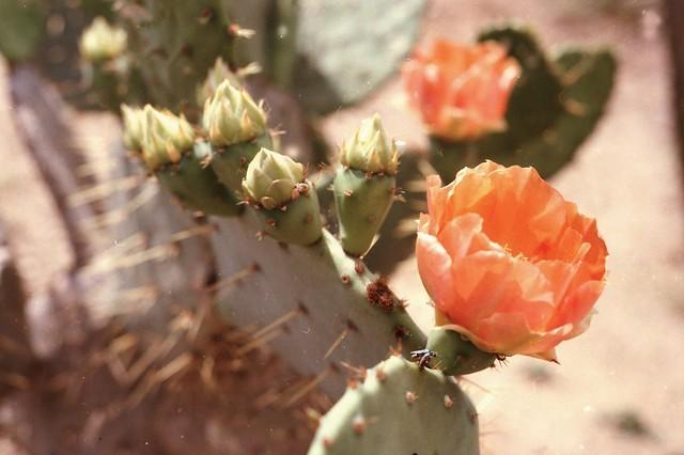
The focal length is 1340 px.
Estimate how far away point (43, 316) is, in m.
0.745
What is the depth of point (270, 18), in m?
0.689
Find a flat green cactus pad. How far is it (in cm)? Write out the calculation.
Pixel: (310, 300)
Edges: (212, 238), (421, 347)
Size in pixels = sqrt((421 - 212)^2 + (347 - 238)^2) = 236 px
Physical size: about 9.1 cm
Depth = focal length * physical size / size in pixels = 1340 * 9.1 / 236 = 51.7 cm
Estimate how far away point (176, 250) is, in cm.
65.9
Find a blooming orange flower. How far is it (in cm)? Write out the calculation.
Pixel: (510, 260)
Edges: (433, 176), (576, 334)
Size in pixels = sqrt((576 - 433)^2 + (334 - 176)^2) = 213 px
Physical size: about 7.1 cm
Depth = focal length * physical size / size in pixels = 1340 * 7.1 / 213 = 44.7 cm
